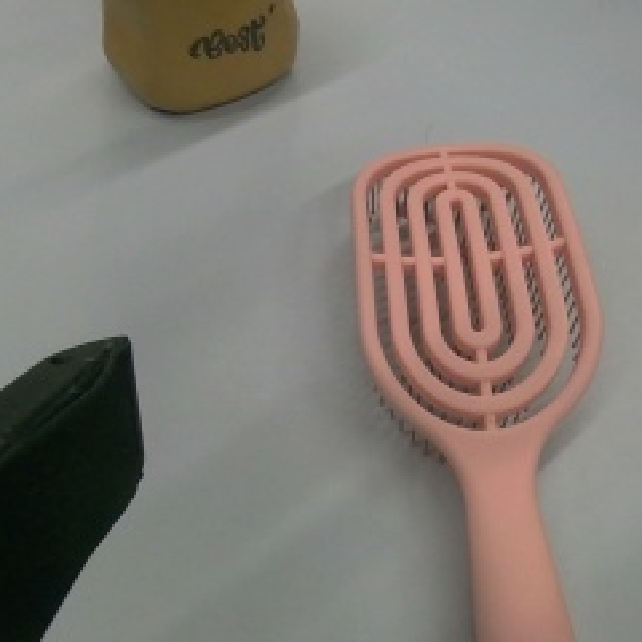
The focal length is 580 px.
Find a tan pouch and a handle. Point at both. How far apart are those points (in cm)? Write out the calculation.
Tan pouch: pixel (196, 52), depth ≈ 23.1 cm
Handle: pixel (520, 600), depth ≈ 13.9 cm
Gap across the image ≈ 20.3 cm
Depth gap = 23.1 − 13.9 = 9.2 cm
Distance = √(gap across the image² + depth gap²) = √(20.3² + 9.2²) = 22.3 cm
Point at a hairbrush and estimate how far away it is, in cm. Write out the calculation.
Pixel: (477, 295)
Edge pixels: (383, 399), (584, 390)
Apparent size = √((584 − 383)² + (399 − 390)²) = 201 px
Real size ≈ 5.9 cm
Distance from the camera = focal length × real size ÷ apparent size = 580 × 5.9 ÷ 201 = 17.0 cm
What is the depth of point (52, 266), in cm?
21.5
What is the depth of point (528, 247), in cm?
18.8
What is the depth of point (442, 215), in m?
0.20
